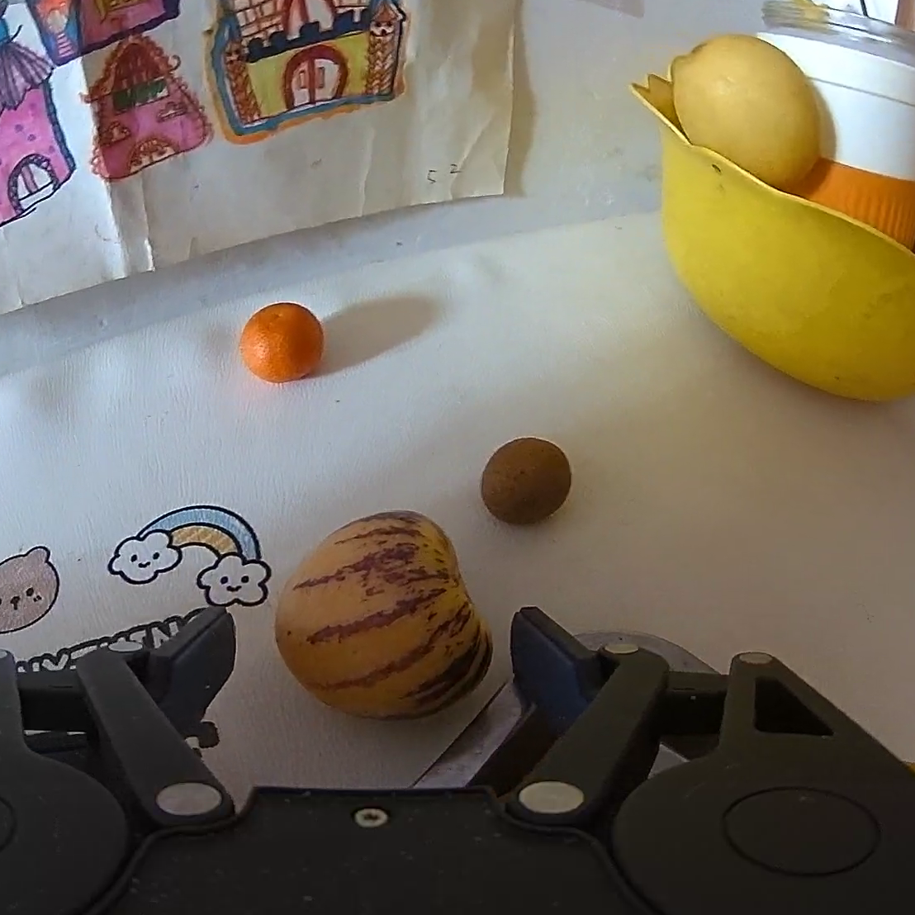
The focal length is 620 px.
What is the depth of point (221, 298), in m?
0.278
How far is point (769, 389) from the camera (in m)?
0.227
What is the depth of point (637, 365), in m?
0.240
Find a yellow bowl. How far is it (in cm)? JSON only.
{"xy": [829, 300], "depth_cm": 17.1}
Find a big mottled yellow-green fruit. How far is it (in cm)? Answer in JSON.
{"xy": [380, 628], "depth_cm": 13.2}
